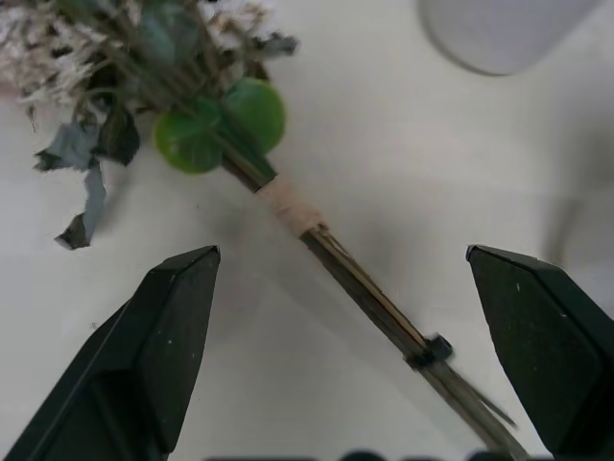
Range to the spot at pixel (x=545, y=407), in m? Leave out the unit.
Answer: 0.071
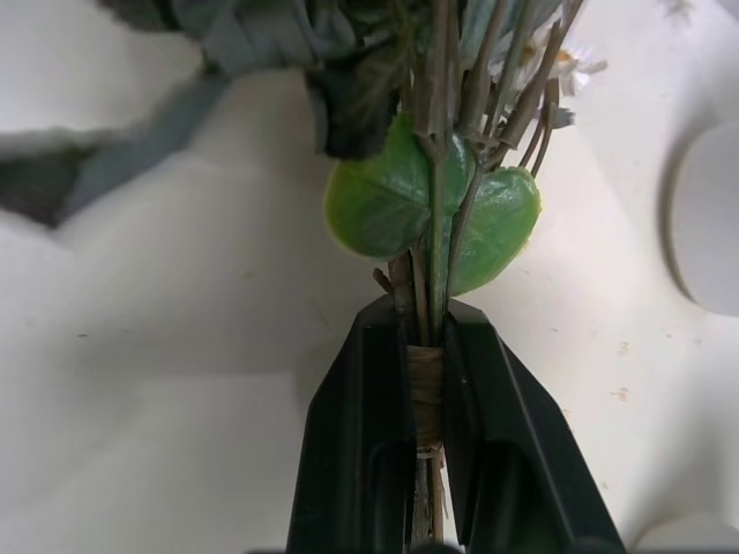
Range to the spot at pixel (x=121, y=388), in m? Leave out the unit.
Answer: 0.084
